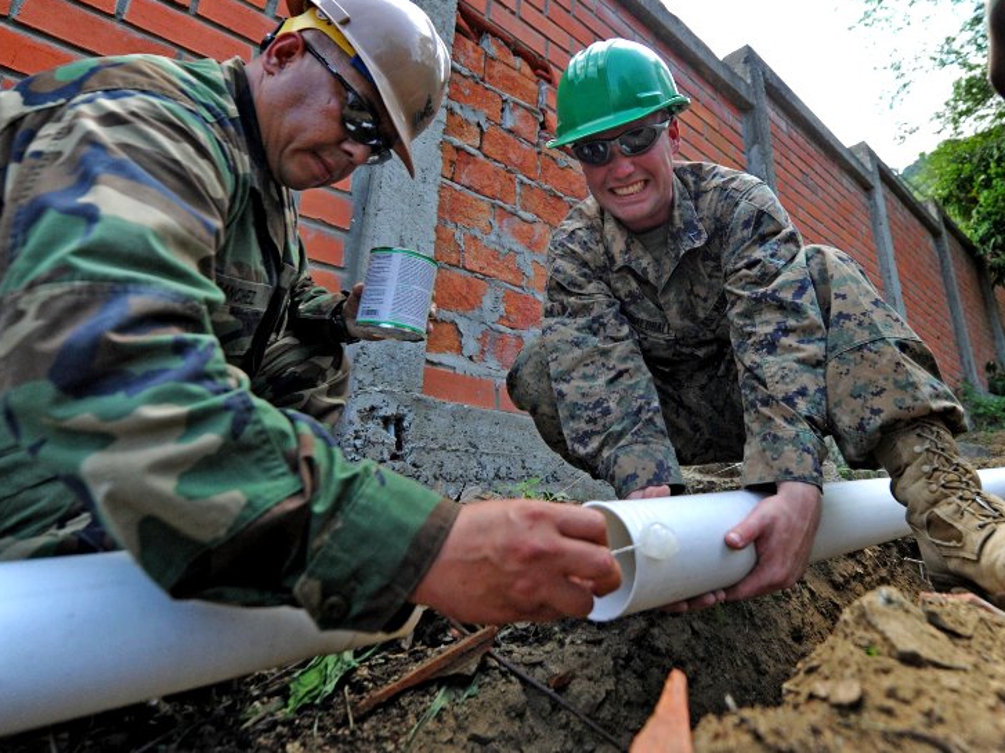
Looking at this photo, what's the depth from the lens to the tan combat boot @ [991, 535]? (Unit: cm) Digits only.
92.7
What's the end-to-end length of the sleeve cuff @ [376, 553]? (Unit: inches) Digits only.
5.2
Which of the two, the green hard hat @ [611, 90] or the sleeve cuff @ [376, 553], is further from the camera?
green hard hat
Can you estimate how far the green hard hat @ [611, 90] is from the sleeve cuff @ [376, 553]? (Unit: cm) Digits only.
98.9
